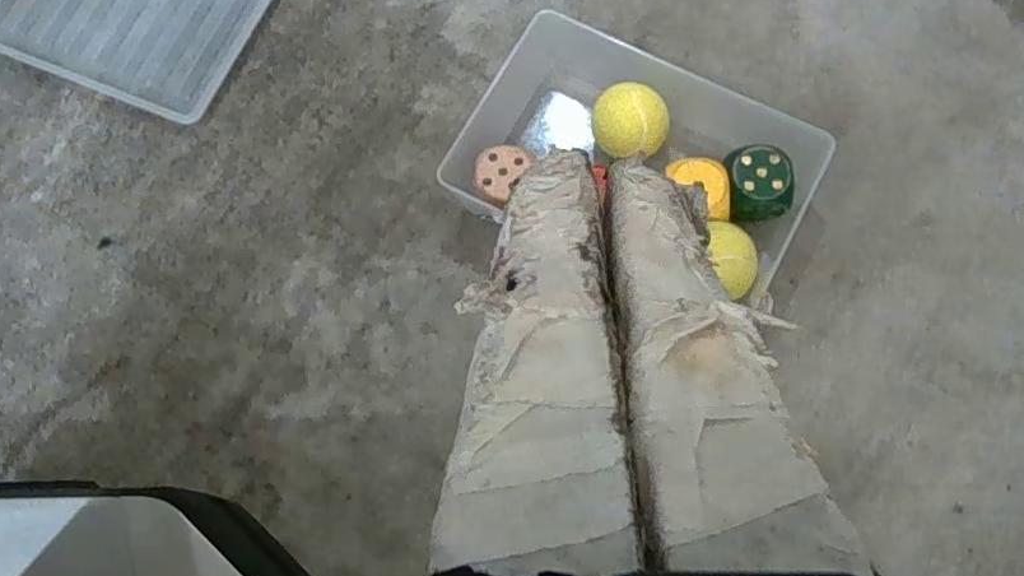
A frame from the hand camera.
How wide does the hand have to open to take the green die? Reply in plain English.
Width-wise, the green die comes in at 1.9 inches.
